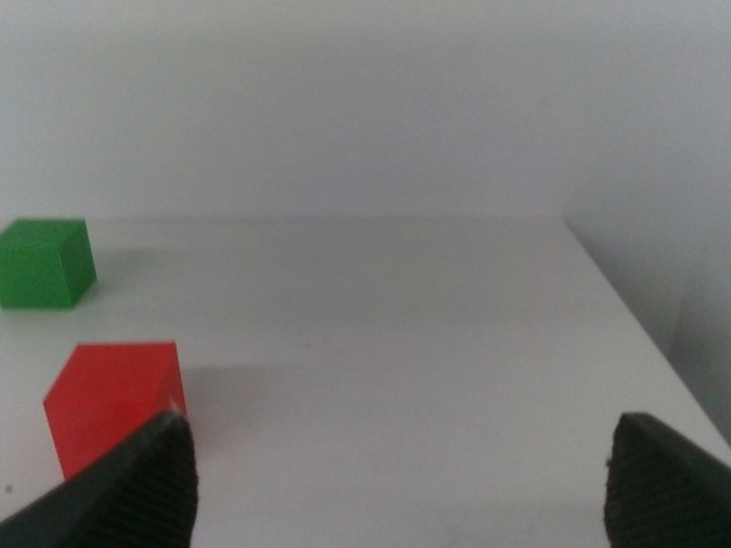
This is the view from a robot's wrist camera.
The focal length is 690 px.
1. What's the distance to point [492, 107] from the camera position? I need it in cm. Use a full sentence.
The camera sees point [492, 107] at a depth of 61.4 cm.
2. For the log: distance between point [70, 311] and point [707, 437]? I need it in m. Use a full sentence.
In the real scene, point [70, 311] and point [707, 437] are separated by 0.413 m, point to point.
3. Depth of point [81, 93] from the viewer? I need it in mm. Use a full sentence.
Point [81, 93] sits 598 mm from the camera.
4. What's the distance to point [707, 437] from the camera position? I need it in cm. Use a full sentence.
The camera is separated from point [707, 437] by 38.4 cm.
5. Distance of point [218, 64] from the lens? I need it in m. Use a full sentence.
From where the picture was taken, point [218, 64] is about 0.588 m away.
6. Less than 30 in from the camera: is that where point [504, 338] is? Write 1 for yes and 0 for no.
1
